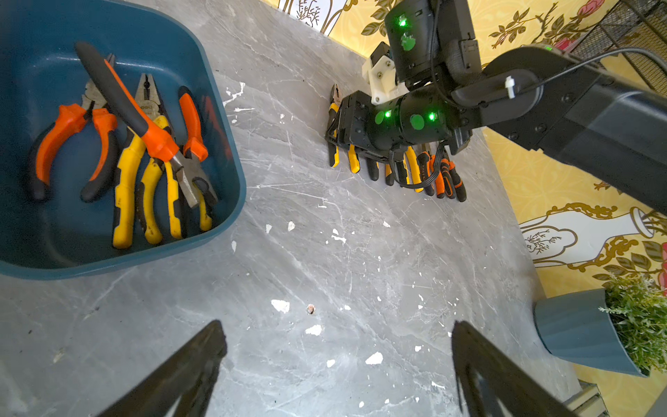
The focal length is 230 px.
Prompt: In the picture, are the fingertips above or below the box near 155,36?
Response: In the picture, the fingertips are below the box near 155,36.

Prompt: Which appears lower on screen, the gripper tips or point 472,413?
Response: Point 472,413 is lower in the picture.

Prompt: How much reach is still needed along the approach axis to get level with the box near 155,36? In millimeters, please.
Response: It's 247 millimeters.

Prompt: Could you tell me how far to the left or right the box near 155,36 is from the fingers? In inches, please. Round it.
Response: From here, 8 inches left.

